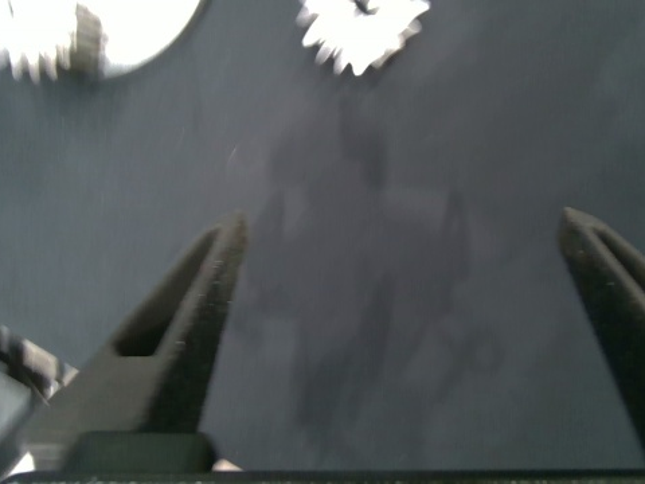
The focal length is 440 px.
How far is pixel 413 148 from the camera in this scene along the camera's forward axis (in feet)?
0.756

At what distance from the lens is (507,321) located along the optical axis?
250 mm

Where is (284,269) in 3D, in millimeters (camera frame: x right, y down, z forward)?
(-21, 16, 251)

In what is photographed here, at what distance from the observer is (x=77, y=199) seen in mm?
249

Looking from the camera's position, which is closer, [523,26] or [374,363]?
[523,26]

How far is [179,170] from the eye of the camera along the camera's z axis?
0.792 feet

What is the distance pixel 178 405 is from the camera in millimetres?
83

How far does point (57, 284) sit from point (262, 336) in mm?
120

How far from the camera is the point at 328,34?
196mm

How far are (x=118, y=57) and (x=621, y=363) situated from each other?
0.243 m

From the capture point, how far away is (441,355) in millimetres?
258

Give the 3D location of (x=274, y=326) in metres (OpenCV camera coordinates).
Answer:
(-0.027, 0.049, 0.260)

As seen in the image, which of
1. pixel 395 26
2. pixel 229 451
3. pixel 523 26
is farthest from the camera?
pixel 229 451

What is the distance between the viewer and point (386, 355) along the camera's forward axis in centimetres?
26.0

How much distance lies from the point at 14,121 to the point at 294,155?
5.76 inches

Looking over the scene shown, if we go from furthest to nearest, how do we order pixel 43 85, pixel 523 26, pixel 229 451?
pixel 229 451, pixel 43 85, pixel 523 26

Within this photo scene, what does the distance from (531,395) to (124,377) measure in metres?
0.257

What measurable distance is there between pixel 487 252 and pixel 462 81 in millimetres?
94

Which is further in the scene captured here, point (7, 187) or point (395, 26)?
point (7, 187)

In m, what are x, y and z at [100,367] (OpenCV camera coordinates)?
(-0.038, 0.022, 0.079)

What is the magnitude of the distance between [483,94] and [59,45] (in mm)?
199

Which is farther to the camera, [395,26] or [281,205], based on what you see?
[281,205]

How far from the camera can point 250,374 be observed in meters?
0.268
